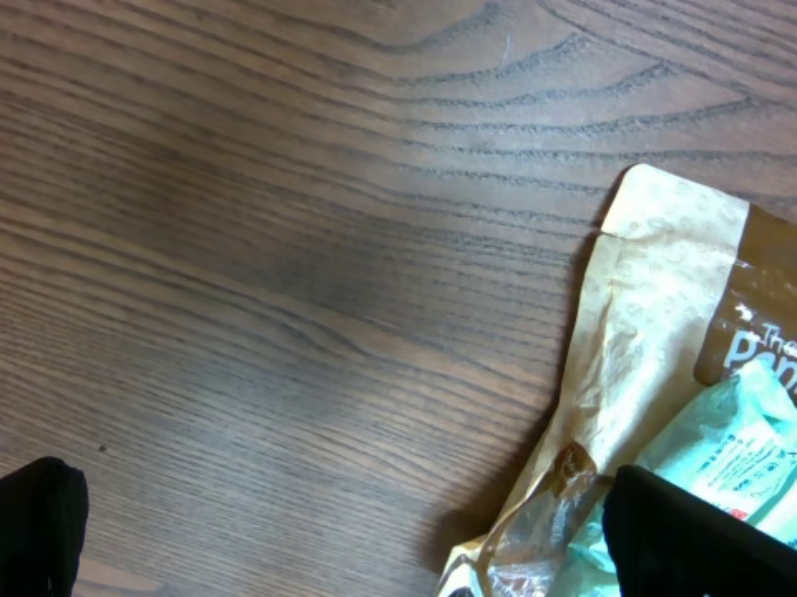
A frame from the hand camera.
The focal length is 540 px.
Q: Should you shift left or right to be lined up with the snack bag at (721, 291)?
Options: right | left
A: right
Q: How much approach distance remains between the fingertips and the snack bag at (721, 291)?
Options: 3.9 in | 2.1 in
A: 3.9 in
